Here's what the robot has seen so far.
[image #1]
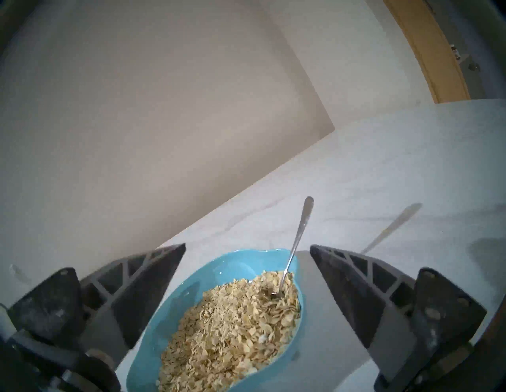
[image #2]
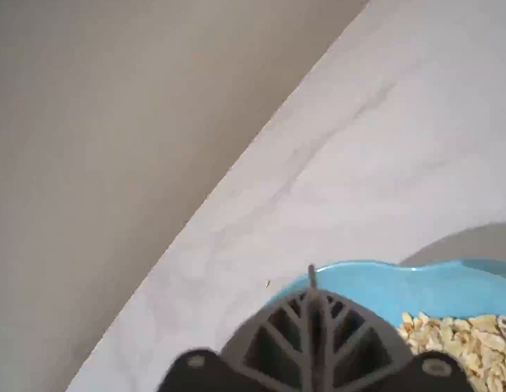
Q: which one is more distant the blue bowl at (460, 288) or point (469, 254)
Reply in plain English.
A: That would be point (469, 254).
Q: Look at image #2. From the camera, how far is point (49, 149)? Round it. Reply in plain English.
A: Somewhere near 85 cm.
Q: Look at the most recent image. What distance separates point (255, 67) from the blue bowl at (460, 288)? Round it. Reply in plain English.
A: About 80 cm apart.
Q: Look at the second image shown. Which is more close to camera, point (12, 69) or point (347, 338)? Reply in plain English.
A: Pretty sure it's point (347, 338).
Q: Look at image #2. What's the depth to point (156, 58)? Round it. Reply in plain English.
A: 81 cm.
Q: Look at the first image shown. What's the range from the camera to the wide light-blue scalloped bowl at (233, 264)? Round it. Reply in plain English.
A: It's about 31 cm away.
